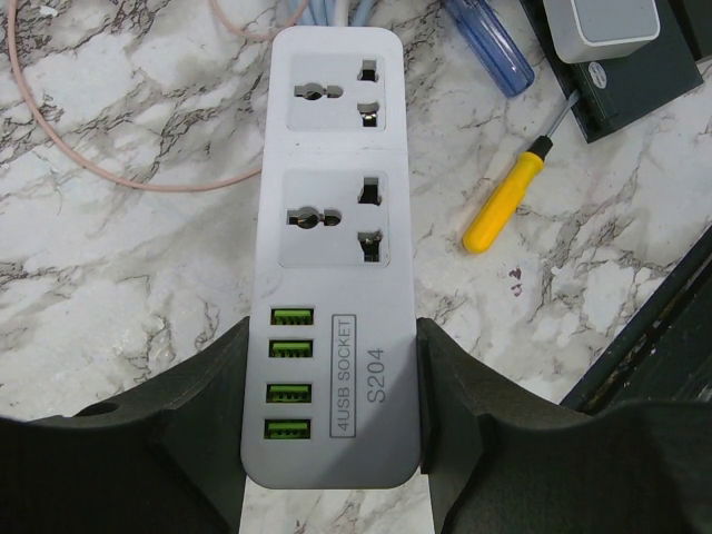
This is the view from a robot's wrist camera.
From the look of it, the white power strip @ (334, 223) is 13.9 centimeters from the camera.
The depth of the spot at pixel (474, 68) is 31.2 centimeters.
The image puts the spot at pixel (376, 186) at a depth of 14.2 centimeters.
